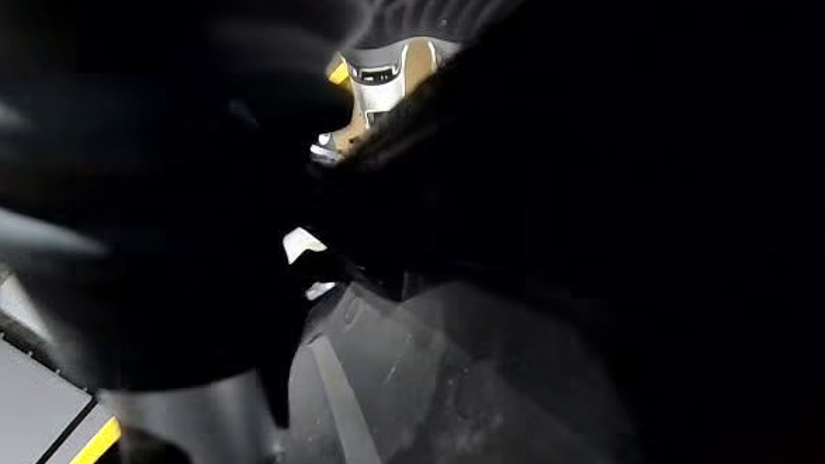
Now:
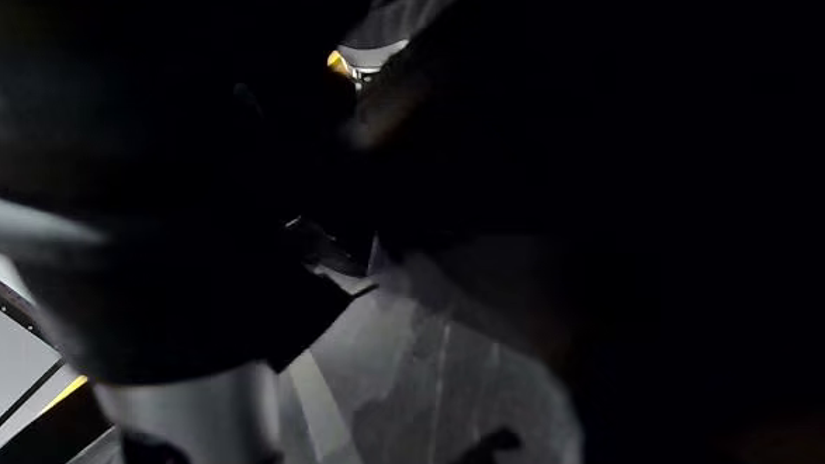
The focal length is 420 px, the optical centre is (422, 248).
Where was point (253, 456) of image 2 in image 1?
on the gripper
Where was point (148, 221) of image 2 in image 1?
on the gripper
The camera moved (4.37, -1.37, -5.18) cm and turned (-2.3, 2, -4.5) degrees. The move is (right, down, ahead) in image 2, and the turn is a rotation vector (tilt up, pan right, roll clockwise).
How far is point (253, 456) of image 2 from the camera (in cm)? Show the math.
In image 1: it moves with the camera, so can't triangulate
Depth ≈ 9.6 cm
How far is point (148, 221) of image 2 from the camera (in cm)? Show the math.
In image 1: it moves with the camera, so can't triangulate
Depth ≈ 5.2 cm
